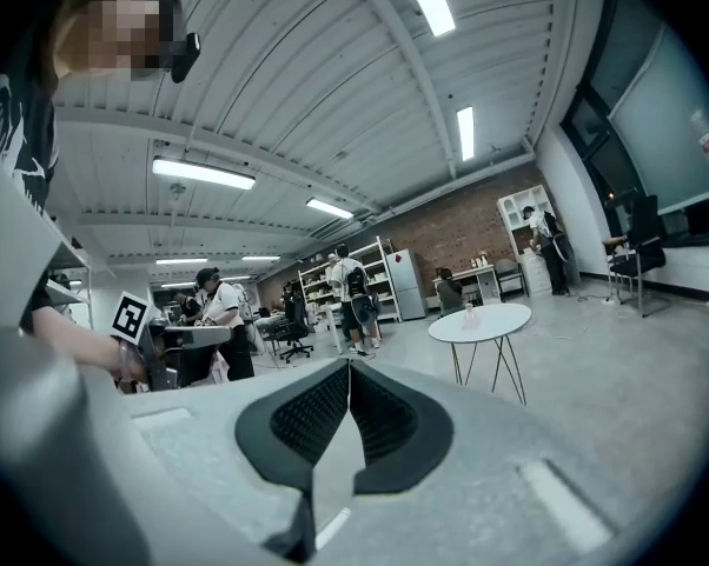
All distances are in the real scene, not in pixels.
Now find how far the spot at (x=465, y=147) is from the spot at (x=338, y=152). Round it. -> ~74 in.
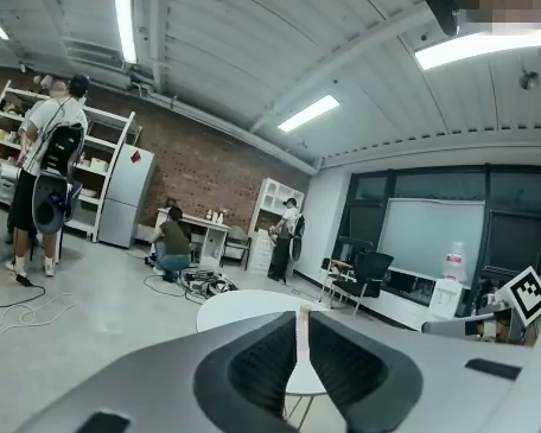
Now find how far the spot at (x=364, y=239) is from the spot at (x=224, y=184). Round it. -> ~118 in.
